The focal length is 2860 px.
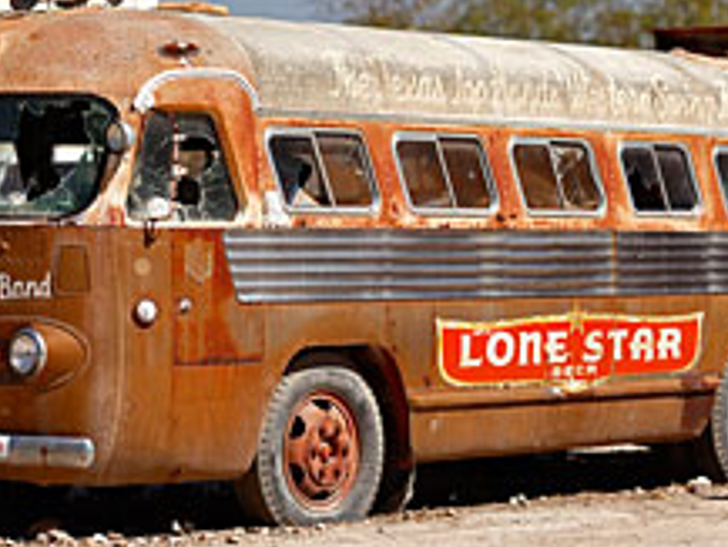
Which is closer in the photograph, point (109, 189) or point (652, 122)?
point (109, 189)

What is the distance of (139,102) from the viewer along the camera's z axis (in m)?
13.3

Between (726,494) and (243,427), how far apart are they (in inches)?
130

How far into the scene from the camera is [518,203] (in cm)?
1517

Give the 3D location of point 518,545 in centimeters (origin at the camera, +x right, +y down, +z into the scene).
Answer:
(70, 124, 1306)

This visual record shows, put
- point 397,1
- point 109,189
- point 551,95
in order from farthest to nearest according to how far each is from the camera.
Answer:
point 397,1
point 551,95
point 109,189

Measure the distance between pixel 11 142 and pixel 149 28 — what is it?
0.89 m

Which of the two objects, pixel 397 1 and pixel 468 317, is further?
pixel 397 1

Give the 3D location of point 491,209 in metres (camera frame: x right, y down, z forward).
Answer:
(0.67, -0.33, 14.99)

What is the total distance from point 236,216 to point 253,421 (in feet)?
3.20

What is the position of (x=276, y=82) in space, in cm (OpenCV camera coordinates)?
(-42, -93, 1397)

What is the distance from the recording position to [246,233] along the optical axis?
535 inches

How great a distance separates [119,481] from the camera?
13232mm

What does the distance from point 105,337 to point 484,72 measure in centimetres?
313

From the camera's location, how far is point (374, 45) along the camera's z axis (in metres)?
14.8

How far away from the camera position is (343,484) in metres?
14.3

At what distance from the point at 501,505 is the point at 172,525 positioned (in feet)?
6.46

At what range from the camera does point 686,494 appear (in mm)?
15717

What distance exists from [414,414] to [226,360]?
55.9 inches

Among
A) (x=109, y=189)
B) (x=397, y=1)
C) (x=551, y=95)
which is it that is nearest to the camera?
(x=109, y=189)

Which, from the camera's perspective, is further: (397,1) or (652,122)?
(397,1)

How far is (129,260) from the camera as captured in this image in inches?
517

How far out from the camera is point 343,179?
14.2 metres
